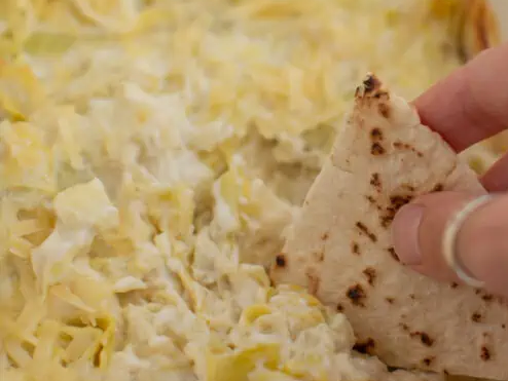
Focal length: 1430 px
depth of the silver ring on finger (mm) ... 341
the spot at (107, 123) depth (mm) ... 428
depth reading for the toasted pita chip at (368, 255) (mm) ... 393
